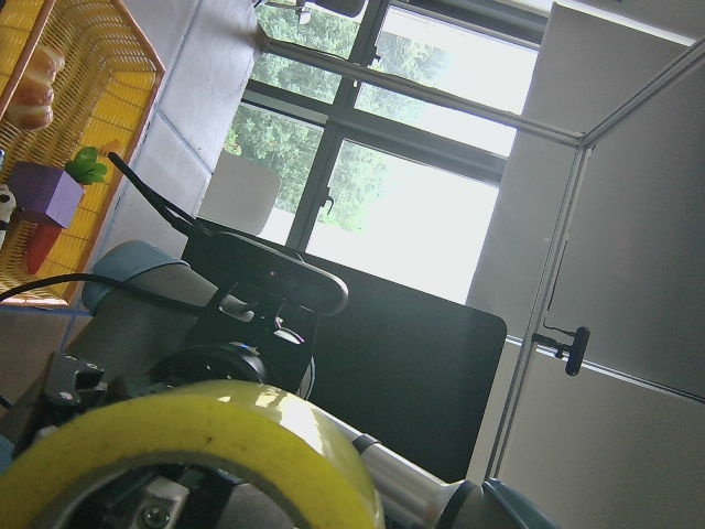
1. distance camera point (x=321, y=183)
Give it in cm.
I'd say 278.9 cm.
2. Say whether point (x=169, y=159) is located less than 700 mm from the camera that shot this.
no
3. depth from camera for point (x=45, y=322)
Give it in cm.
81.7 cm, roughly.
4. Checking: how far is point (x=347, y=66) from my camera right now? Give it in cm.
Looks like 135.1 cm.
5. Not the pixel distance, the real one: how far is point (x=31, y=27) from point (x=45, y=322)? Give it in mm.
Roughly 472 mm in a straight line.
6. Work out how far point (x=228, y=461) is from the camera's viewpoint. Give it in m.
The camera is 0.157 m from point (x=228, y=461).
